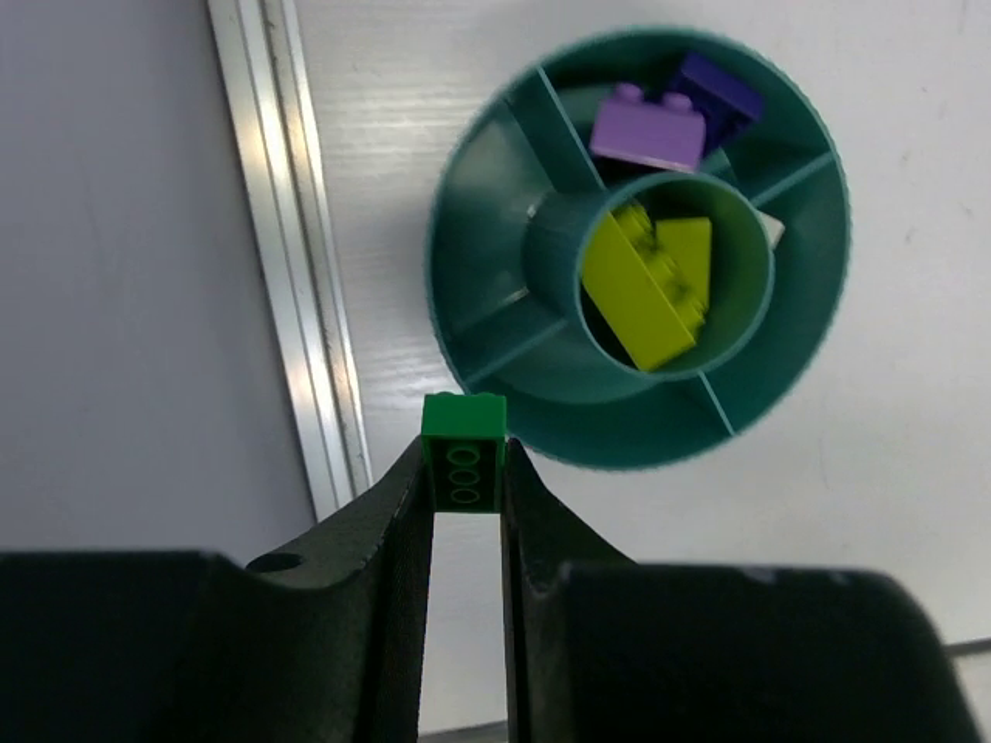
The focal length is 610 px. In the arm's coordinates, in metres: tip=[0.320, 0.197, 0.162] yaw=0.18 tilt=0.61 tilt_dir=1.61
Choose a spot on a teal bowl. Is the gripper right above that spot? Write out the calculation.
Teal bowl: pixel (524, 197)
Where the gripper would land: (469, 447)
Error right in the picture ≈ 0.031 m
Error up in the picture ≈ 0.060 m
Picture right, in the arm's axes = (cos(yaw), sin(yaw)) = (cos(0.18), sin(0.18)) = (0.984, 0.179)
Picture up, in the arm's axes = (-sin(yaw), cos(yaw)) = (-0.179, 0.984)
Move = error right * picture right + error up * picture up = 0.031 * (0.984, 0.179) + 0.060 * (-0.179, 0.984) = (0.020, 0.065) m
New position = tip + move = (0.320, 0.197) + (0.020, 0.065) = (0.340, 0.262) m
Distance to move = sqrt(0.020^2 + 0.065^2) = 0.068 m
Lined up (within 0.02 m)? 0.068 >= 0.02, so no
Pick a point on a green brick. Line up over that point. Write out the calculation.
Green brick: pixel (462, 426)
Where the gripper would land: (469, 447)
Error right in the picture ≈ -0.002 m
Error up in the picture ≈ 0.015 m
Picture right, in the arm's axes = (cos(yaw), sin(yaw)) = (cos(0.18), sin(0.18)) = (0.984, 0.179)
Picture up, in the arm's axes = (-sin(yaw), cos(yaw)) = (-0.179, 0.984)
Move = error right * picture right + error up * picture up = -0.002 * (0.984, 0.179) + 0.015 * (-0.179, 0.984) = (-0.005, 0.014) m
New position = tip + move = (0.320, 0.197) + (-0.005, 0.014) = (0.315, 0.211) m
Distance to move = sqrt((-0.005)^2 + 0.014^2) = 0.015 m
Lined up before the move (within 0.02 m)? 0.015 < 0.02, so yes
